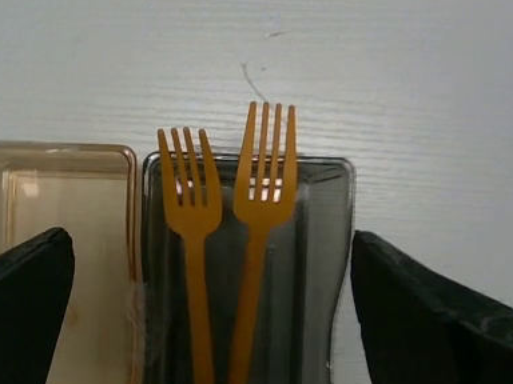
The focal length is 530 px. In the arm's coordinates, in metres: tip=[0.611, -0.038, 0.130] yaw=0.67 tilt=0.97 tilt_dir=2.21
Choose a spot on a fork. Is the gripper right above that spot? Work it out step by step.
Fork: pixel (262, 204)
Where the gripper would land: (208, 238)
Offset right in the image ≈ 0.020 m
Offset up in the image ≈ 0.012 m
Image right, in the arm's axes = (cos(yaw), sin(yaw)) = (cos(0.67), sin(0.67)) = (0.784, 0.621)
Image up, in the arm's axes = (-sin(yaw), cos(yaw)) = (-0.621, 0.784)
Move = offset right · image right + offset up · image up = 0.020 · (0.784, 0.621) + 0.012 · (-0.621, 0.784) = (0.008, 0.022) m
New position = tip + move = (0.611, -0.038) + (0.008, 0.022) = (0.619, -0.016) m
Distance to move = √(0.008² + 0.022²) = 0.023 m
Lined up (within 0.02 m)? 0.023 ≥ 0.02, so no
